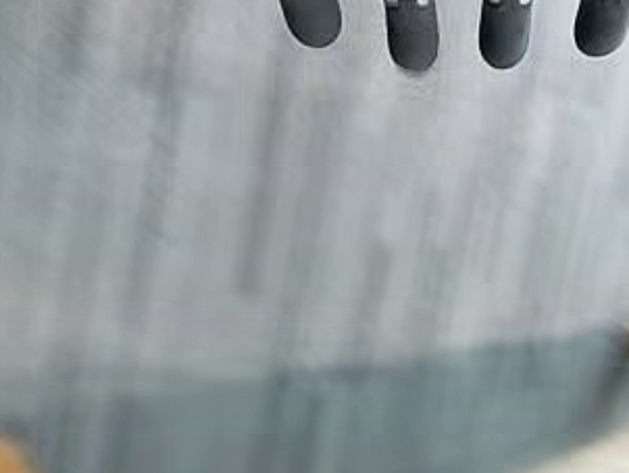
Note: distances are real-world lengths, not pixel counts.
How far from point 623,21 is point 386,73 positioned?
0.552 metres

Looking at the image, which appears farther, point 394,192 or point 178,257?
point 394,192

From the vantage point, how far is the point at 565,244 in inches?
37.16

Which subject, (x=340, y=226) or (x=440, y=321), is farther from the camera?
(x=440, y=321)

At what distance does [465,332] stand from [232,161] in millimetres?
419

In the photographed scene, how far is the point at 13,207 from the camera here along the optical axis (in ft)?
1.737

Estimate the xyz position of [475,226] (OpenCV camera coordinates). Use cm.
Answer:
(21.0, -1.2, 82.6)

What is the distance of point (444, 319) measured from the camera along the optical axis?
83.3 cm

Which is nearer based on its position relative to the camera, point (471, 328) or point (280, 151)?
point (280, 151)

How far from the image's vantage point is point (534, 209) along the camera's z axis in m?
0.884

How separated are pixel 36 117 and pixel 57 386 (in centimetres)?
21.2

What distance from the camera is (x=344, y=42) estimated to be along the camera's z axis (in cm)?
64.5

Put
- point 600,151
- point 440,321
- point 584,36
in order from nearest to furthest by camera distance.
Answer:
point 584,36, point 440,321, point 600,151

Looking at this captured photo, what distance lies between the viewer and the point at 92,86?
53.3 centimetres

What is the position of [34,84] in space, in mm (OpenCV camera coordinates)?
(-196, -112, 513)

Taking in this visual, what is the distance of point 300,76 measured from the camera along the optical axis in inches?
24.71

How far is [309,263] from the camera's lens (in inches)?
27.13

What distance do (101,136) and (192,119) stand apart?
7.3 cm

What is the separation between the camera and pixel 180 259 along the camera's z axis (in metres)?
0.609

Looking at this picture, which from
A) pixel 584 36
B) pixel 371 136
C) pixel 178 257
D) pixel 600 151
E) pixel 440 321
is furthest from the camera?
pixel 600 151

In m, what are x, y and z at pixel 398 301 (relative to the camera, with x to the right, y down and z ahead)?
(0.102, 0.077, 0.778)

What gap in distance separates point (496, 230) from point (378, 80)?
0.960ft

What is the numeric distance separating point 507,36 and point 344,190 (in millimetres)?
533
